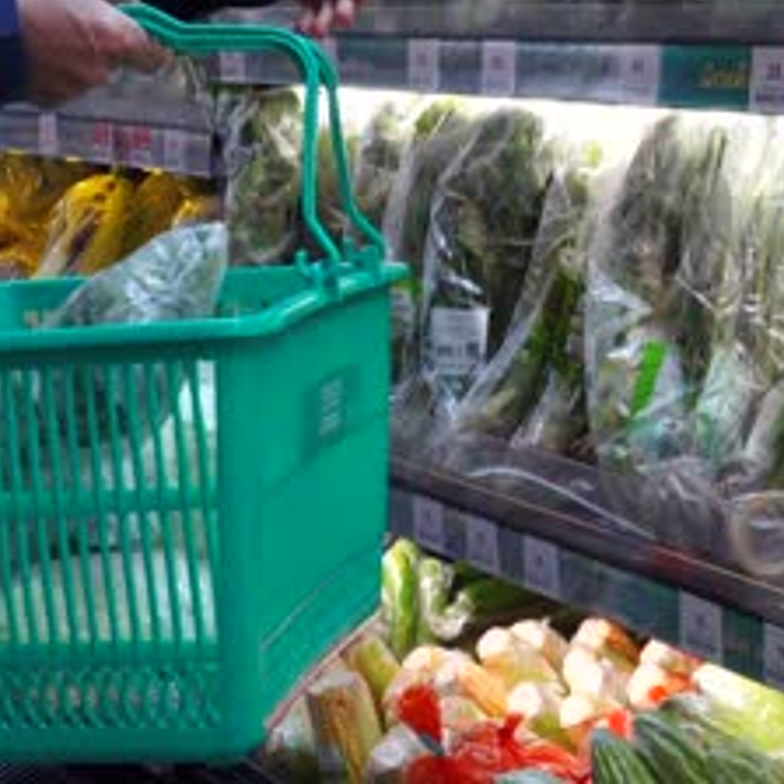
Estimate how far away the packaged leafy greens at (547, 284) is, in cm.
195.1
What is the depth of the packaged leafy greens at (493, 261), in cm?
203.9
